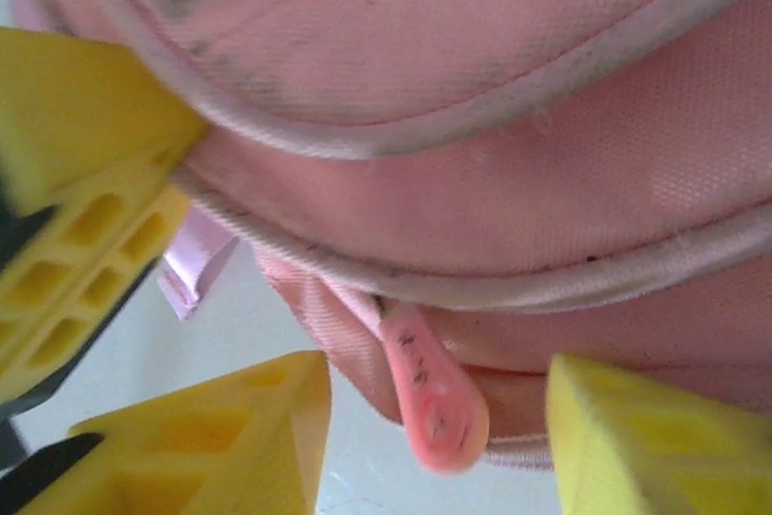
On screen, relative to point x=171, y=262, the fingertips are lower.
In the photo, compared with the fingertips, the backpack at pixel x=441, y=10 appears higher.
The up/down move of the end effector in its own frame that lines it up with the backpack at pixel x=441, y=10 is 6 centimeters up.
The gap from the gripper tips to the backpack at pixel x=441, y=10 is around 6 centimeters.
